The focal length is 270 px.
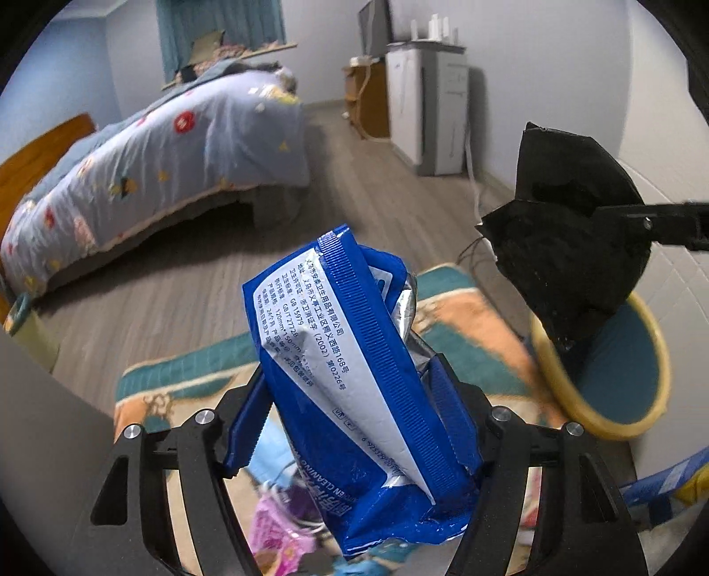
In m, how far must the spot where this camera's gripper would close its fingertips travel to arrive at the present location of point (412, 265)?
0.610

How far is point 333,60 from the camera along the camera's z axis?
2.234 m

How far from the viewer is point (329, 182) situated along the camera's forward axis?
1.097m

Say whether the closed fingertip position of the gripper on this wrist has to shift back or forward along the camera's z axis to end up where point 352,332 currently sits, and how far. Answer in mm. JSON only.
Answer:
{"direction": "back", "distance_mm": 39}

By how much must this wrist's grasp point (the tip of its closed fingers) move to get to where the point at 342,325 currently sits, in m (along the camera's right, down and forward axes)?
(-0.004, -0.024, -0.038)

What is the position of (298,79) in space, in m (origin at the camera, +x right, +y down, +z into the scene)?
(-0.644, -2.428, 2.360)

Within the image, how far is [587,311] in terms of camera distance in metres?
0.132

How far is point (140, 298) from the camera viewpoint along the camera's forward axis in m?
0.724

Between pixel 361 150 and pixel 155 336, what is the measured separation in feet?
4.328

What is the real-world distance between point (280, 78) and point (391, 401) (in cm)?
132.9

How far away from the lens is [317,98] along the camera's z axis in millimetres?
2574

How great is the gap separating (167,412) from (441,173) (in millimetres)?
1235

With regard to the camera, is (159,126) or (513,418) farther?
(159,126)

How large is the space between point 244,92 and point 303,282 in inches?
31.26

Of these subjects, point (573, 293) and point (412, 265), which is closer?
point (573, 293)

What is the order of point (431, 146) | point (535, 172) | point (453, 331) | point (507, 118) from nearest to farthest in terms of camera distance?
point (535, 172), point (453, 331), point (507, 118), point (431, 146)

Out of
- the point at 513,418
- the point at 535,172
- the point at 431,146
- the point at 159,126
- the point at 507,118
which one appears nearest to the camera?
the point at 513,418

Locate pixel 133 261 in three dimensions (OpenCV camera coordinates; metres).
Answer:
(-0.942, -0.132, 0.873)

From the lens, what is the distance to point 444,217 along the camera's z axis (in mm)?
855

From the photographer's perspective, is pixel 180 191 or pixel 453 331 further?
pixel 180 191

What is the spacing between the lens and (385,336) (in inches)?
3.62

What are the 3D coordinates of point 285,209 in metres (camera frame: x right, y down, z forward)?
(-0.232, -0.277, 0.858)

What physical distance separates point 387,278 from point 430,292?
215 mm

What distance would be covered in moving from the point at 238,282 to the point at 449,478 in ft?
2.460

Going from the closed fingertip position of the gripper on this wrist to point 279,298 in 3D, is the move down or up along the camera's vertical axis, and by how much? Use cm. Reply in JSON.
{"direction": "up", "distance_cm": 3.2}

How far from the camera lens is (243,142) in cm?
61.8

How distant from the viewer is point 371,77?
3.950ft
